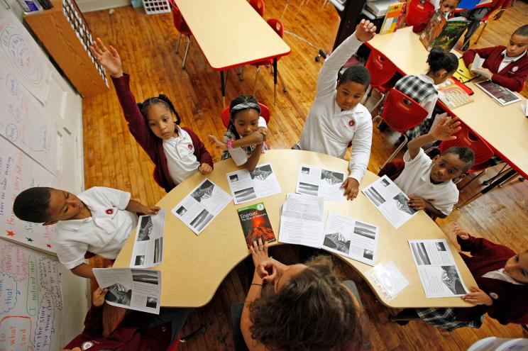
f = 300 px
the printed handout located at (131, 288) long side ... 28cm
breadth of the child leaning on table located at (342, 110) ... 32cm
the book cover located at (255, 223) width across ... 13cm
